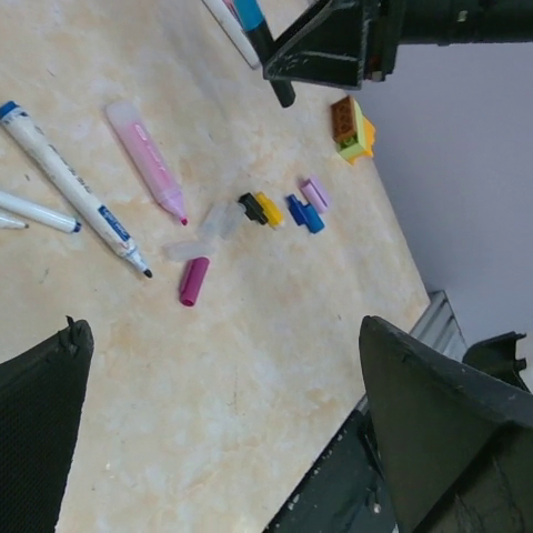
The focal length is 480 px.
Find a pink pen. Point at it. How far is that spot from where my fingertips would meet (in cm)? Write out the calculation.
Where the fingertips would meet: pixel (228, 329), depth ≈ 14.9 cm
Pink pen: pixel (160, 180), depth ≈ 35.9 cm
Ahead = object depth − fingertip depth = 35.9 − 14.9 = 21.0 cm
Right of the fingertips ≈ -5.1 cm
Down from the fingertips ≈ -8.4 cm
Straight-line distance = √(ahead² + right² + down²) = √(21.0² + (-5.1)² + (-8.4)²) = 23.2 cm
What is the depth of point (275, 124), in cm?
54.3
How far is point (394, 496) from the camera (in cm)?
11.7
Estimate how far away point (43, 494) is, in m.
0.107
